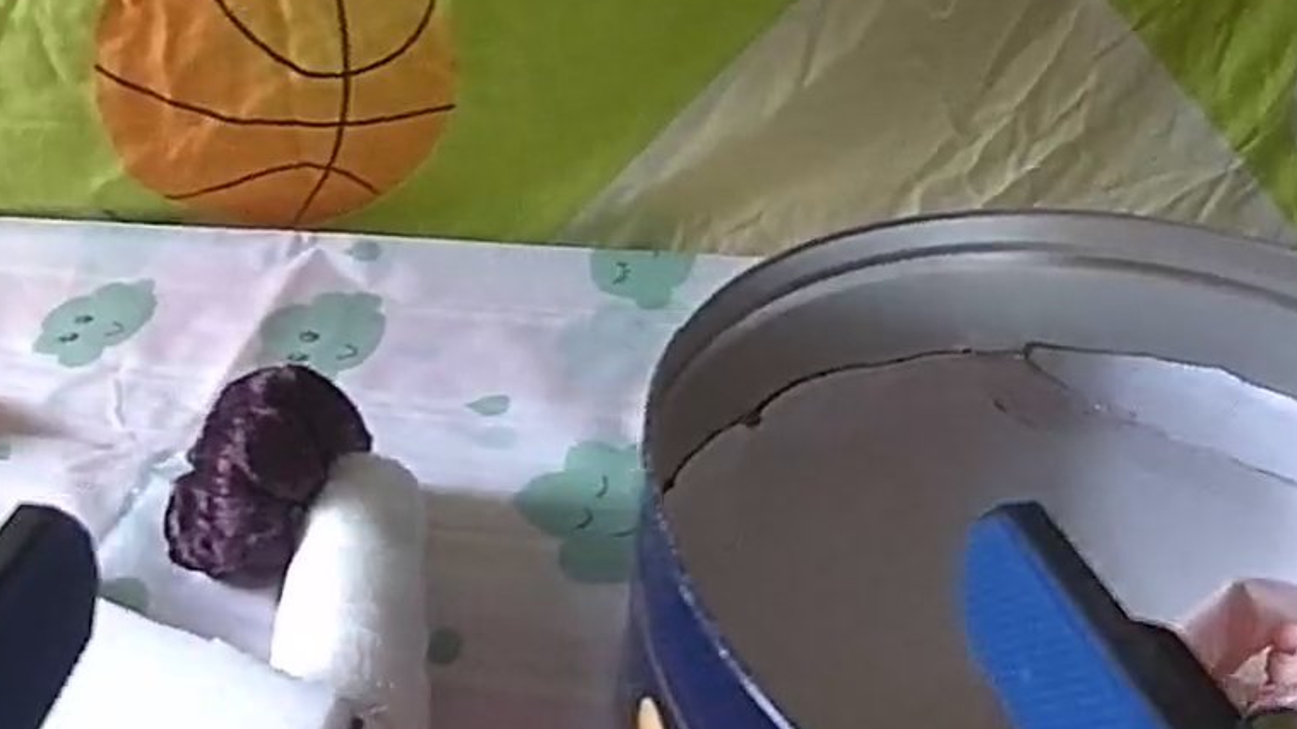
How wide is the dark purple yarn ball, so I know how far to open the claw? No need to be exact.
30 millimeters
what's the real distance the dark purple yarn ball @ (283, 423) to the white towel roll @ (349, 625)
No need to be exact.
55 millimeters
Of the white towel roll @ (349, 625) and the dark purple yarn ball, which lies nearer to the camera?
the white towel roll
